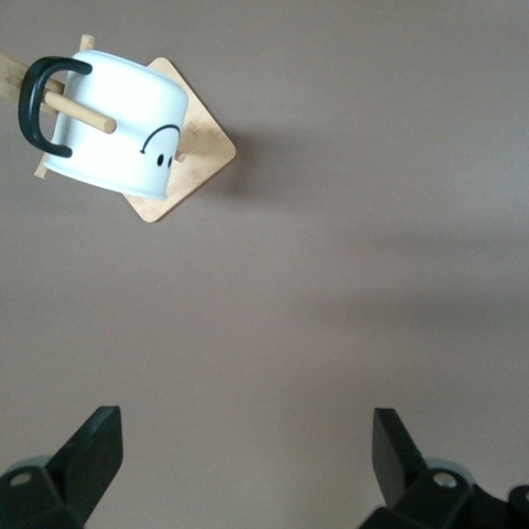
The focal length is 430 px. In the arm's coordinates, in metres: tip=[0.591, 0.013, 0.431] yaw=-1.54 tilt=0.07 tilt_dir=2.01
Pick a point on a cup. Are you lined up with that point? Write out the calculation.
Cup: at (128, 160)
Where the gripper would land: (288, 276)
Error right in the picture ≈ -0.099 m
Error up in the picture ≈ 0.124 m
Picture right, in the arm's axes = (cos(yaw), sin(yaw)) = (cos(-1.54), sin(-1.54)) = (0.031, -1.000)
Picture up, in the arm's axes = (-sin(yaw), cos(yaw)) = (1.000, 0.031)
Move = error right × picture right + error up × picture up = -0.099 × (0.031, -1.000) + 0.124 × (1.000, 0.031) = (0.121, 0.103) m
New position = tip + move = (0.591, 0.013) + (0.121, 0.103) = (0.712, 0.116) m
Length of the move = √(0.121² + 0.103²) = 0.159 m
Lined up (within 0.02 m)? 0.159 ≥ 0.02, so no
